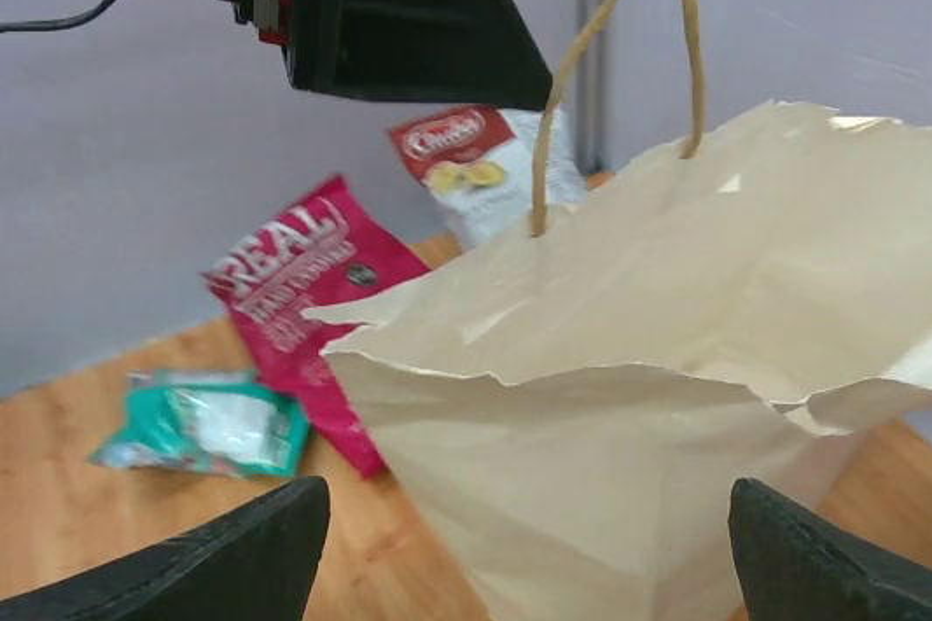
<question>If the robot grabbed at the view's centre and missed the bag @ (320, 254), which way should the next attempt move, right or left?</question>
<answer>left</answer>
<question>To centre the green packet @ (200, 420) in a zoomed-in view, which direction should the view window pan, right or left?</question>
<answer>left</answer>
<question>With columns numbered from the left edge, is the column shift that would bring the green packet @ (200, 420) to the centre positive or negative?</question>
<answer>positive</answer>
